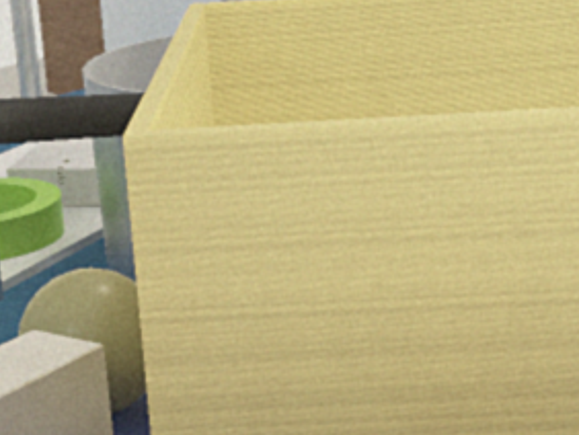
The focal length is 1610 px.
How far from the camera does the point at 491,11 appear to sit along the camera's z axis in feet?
2.481

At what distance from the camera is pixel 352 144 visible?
1.693 ft

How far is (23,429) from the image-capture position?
61.9 cm

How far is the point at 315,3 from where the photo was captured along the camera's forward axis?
0.757 m

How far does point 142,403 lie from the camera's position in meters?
0.740

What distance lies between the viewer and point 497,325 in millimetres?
533
